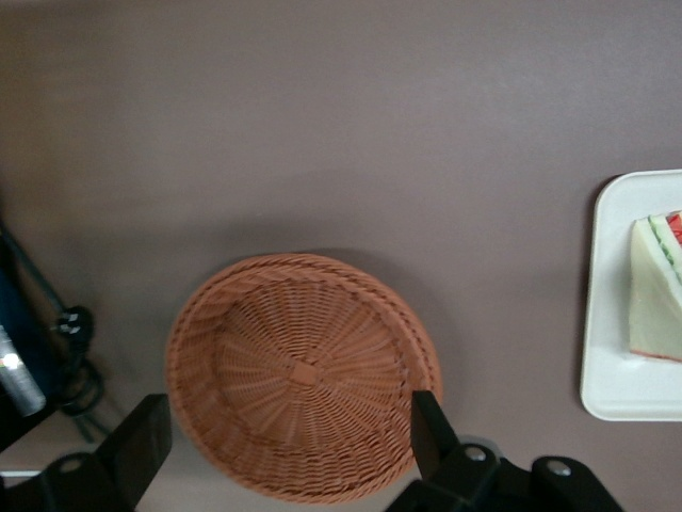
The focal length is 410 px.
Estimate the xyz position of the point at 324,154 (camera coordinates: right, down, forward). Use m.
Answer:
(-0.020, -0.109, 0.419)

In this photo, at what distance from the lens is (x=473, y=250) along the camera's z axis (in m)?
0.43

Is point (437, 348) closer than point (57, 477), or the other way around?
point (57, 477)

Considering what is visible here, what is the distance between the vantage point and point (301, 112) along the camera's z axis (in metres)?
0.41

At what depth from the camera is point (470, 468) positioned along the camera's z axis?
0.10 meters

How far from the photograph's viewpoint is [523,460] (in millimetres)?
484

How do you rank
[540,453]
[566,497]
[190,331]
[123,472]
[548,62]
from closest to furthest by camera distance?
[566,497], [123,472], [548,62], [190,331], [540,453]

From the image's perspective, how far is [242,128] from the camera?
421 millimetres

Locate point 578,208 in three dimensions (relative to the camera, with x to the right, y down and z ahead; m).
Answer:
(0.231, -0.052, 0.405)

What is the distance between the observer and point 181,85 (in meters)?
0.42

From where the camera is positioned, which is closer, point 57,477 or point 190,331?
point 57,477

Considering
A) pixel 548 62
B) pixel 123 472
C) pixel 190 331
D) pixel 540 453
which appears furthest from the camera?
pixel 540 453

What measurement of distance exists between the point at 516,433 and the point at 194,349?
1.243 feet

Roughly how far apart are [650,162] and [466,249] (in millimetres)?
186

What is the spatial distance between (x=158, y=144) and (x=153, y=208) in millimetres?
69

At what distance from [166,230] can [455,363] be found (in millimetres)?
354

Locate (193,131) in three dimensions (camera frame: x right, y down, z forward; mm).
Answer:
(-156, -135, 428)

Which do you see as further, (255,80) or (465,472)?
(255,80)

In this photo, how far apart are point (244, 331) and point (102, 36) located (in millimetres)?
335

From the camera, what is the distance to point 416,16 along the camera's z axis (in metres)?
0.38

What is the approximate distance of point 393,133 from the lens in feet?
1.33

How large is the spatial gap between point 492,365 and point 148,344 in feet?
1.33

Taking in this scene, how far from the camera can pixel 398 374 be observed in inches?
17.88
